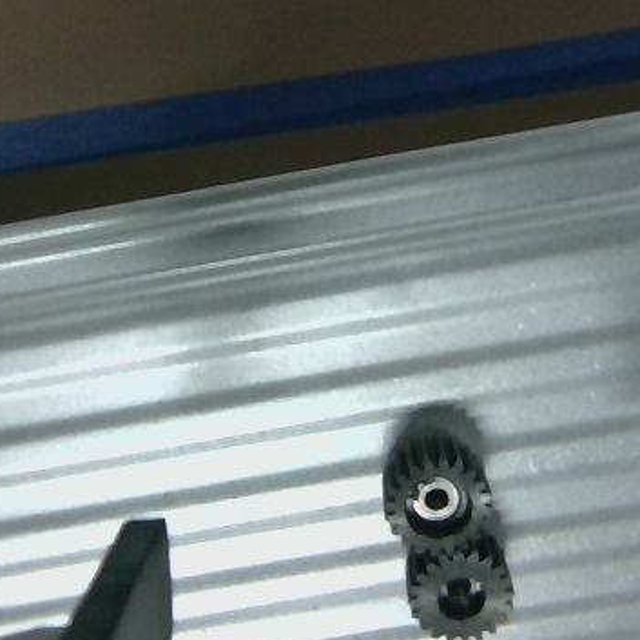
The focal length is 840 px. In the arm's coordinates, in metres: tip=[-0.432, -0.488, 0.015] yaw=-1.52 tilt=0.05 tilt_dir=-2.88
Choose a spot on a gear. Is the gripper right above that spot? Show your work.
Gear: pixel (461, 593)
Where the gripper would land: (412, 510)
Offset right in the image: about 0.010 m
Offset up in the image: about -0.019 m
Image right, in the arm's axes = (cos(yaw), sin(yaw)) = (cos(-1.52), sin(-1.52)) = (0.051, -0.999)
Image up, in the arm's axes = (-sin(yaw), cos(yaw)) = (0.999, 0.051)
Move = offset right * image right + offset up * image up = 0.010 * (0.051, -0.999) + (-0.019) * (0.999, 0.051) = (-0.018, -0.011) m
Target = tip + move = (-0.432, -0.488) + (-0.018, -0.011) = (-0.450, -0.499) m
Length of the move = sqrt((-0.018)^2 + (-0.011)^2) = 0.021 m
Lined up (within 0.02 m)? 0.021 >= 0.02, so no
